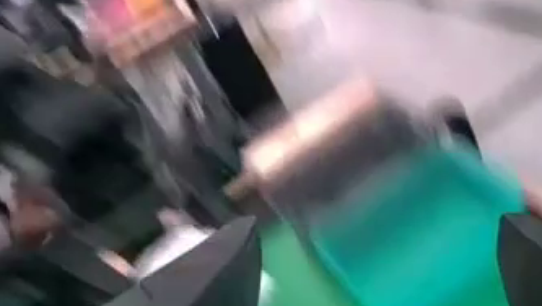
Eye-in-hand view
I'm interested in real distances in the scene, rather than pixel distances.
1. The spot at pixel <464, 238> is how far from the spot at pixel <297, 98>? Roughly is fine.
2436mm
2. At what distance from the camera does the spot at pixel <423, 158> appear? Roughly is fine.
572mm
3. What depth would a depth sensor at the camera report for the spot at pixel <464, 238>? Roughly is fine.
464mm
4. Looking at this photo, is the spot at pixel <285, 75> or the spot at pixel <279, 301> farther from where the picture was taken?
The spot at pixel <285, 75>
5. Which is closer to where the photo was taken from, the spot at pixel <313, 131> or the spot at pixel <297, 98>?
The spot at pixel <313, 131>
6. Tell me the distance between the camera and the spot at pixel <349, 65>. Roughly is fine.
2895mm
